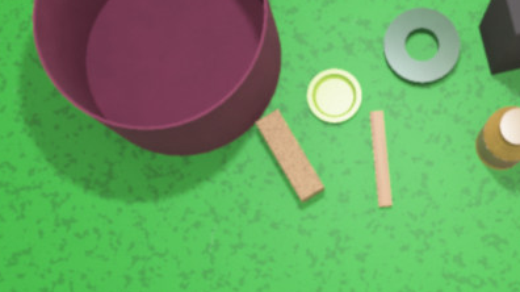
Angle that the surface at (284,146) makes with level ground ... 0 deg
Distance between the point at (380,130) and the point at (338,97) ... 5 centimeters
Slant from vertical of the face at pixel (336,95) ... 90 deg
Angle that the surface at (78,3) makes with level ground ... 90 deg
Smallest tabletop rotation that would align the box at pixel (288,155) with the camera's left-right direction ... 60 deg
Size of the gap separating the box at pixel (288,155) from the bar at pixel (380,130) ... 5 centimeters
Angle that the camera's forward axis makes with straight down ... 10 deg
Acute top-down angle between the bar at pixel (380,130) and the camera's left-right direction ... 86 deg
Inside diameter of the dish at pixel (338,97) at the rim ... 4 centimeters
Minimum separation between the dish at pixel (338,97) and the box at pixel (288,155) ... 3 centimeters
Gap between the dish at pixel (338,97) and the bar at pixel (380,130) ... 1 centimeter
